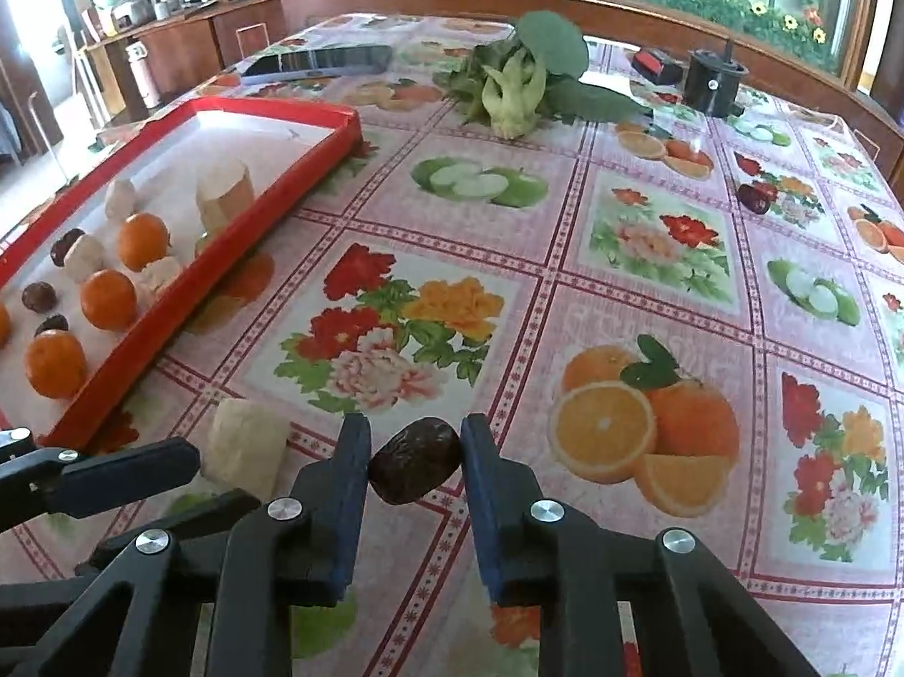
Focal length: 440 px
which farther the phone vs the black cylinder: the phone
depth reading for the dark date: 10.7 cm
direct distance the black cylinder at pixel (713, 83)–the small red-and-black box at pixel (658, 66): 7.6 cm
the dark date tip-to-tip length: 2.7 cm
